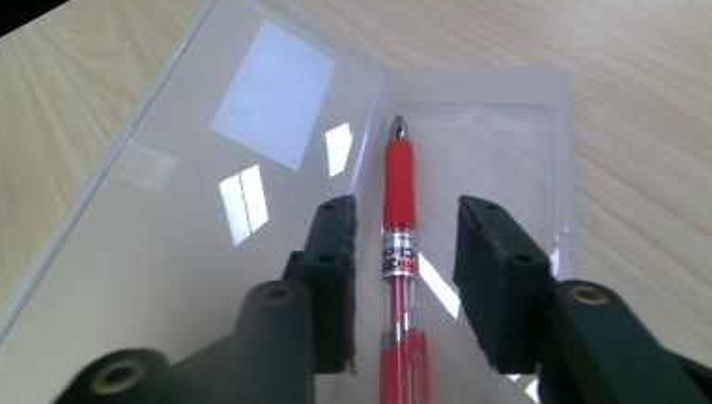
Let me check the distance from the point at <350, 380> to the red pen @ <397, 262>. Tell me briefly.
Answer: About 4.1 cm, straight-line.
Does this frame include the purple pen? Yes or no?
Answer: No.
